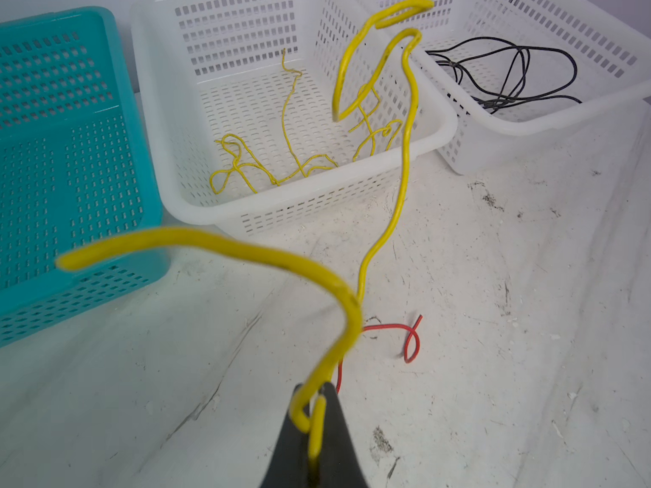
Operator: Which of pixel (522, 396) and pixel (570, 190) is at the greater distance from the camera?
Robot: pixel (570, 190)
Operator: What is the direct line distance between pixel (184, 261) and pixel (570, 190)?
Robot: 46.7 cm
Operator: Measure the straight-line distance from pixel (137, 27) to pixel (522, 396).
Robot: 52.5 cm
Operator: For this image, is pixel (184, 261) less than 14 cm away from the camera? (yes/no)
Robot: no
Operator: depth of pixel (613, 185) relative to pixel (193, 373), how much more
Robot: 12.1 cm
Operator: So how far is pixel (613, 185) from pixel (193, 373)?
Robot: 52.5 cm
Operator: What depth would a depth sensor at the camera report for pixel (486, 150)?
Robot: 30.9 cm
